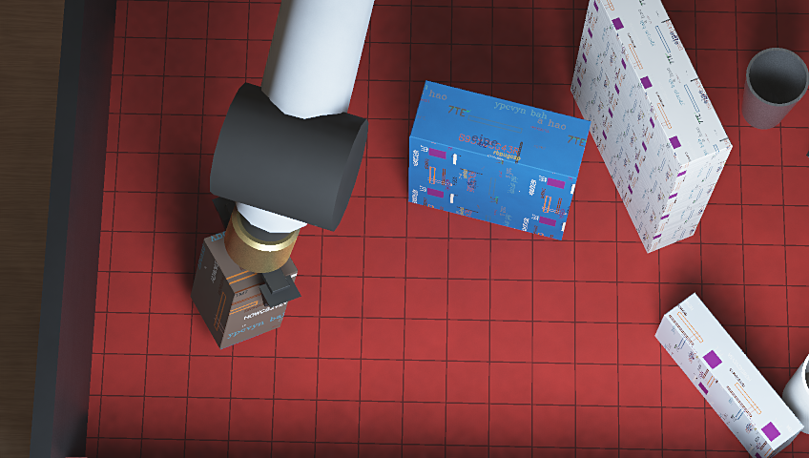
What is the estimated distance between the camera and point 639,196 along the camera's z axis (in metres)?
2.17

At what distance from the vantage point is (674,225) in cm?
216.9

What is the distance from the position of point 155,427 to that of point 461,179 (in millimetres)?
412

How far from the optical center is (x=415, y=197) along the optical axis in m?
2.23

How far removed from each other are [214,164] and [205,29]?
44.9 centimetres

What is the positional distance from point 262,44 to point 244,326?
34.4 centimetres

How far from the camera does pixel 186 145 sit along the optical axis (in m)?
2.27

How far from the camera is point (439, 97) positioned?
207.1 cm

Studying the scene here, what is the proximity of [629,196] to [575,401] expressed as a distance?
0.23 meters

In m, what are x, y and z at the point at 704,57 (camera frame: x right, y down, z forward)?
(0.333, -0.190, 2.304)

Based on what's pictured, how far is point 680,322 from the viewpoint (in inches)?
83.54

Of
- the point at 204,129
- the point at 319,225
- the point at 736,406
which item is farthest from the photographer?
the point at 204,129

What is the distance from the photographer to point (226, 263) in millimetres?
2091

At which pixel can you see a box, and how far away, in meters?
[727,379], 2.103 meters

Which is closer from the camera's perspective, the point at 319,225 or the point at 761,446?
the point at 319,225

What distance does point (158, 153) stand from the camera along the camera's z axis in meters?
2.27

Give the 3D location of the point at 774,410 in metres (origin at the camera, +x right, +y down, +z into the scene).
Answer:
(0.373, 0.183, 2.094)

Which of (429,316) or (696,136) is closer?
(696,136)
